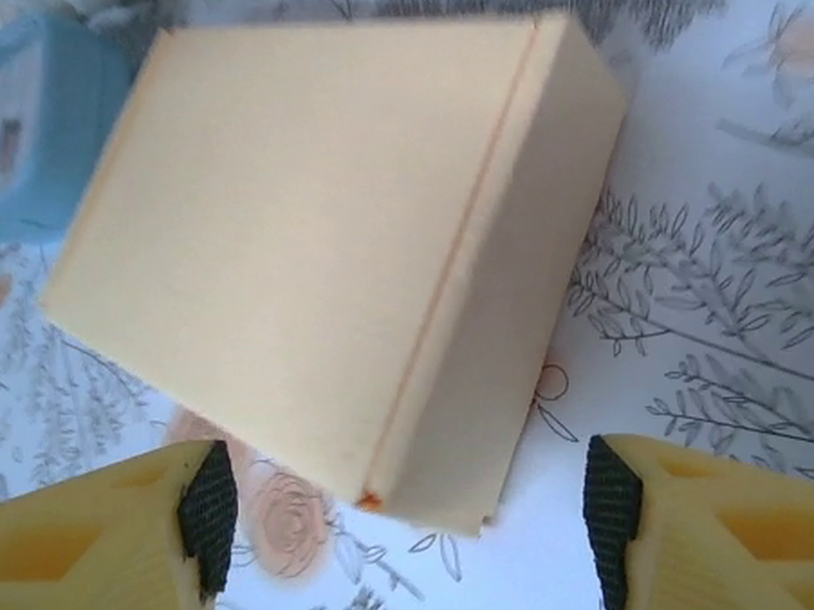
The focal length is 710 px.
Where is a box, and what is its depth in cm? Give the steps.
Pixel: (307, 239)
Endpoints: (255, 447), (396, 23)
Span in pixels = √((396 − 255)² + (447 − 23)²) = 447 px
Actual span ≈ 10.0 cm
Depth = focal length × actual span ÷ span in pixels = 710 × 10.0 ÷ 447 = 15.9 cm
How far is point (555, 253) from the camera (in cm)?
15.4
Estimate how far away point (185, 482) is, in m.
0.076
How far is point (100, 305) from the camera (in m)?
0.198
